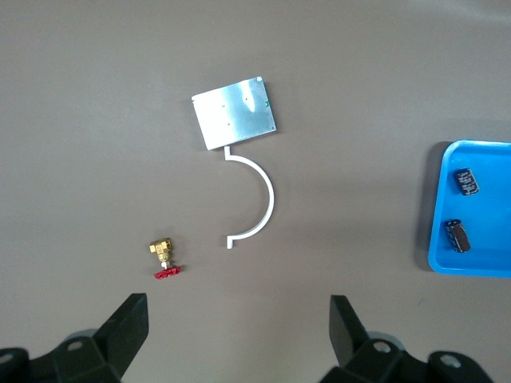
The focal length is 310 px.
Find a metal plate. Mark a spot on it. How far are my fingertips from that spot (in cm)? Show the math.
Where the fingertips would meet: pixel (238, 311), depth ≈ 16.4 cm
Metal plate: pixel (233, 112), depth ≈ 55.2 cm
Forward = object depth - fingertip depth = 55.2 - 16.4 = 38.8 cm
Right of the fingertips ≈ -3.3 cm
Down from the fingertips ≈ -21.0 cm
Total distance = sqrt(forward^2 + right^2 + down^2) = sqrt(38.8^2 + (-3.3)^2 + (-21.0)^2) = 44.2 cm
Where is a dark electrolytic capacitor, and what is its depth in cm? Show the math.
Pixel: (457, 234)
Edge pixels: (451, 219), (463, 251)
Span in the image = sqrt((463 - 451)^2 + (251 - 219)^2) = 34 px
Real span ≈ 6.7 cm
Depth = focal length * real span / span in the image = 310 * 6.7 / 34 = 61.1 cm
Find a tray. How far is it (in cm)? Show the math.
Pixel: (483, 211)
Edge pixels: (469, 274), (474, 141)
Span in the image = sqrt((474 - 469)^2 + (274 - 141)^2) = 133 px
Real span ≈ 26.2 cm
Depth = focal length * real span / span in the image = 310 * 26.2 / 133 = 61.1 cm
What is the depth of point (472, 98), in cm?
58.9
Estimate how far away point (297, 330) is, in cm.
65.6
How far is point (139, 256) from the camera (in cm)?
62.9
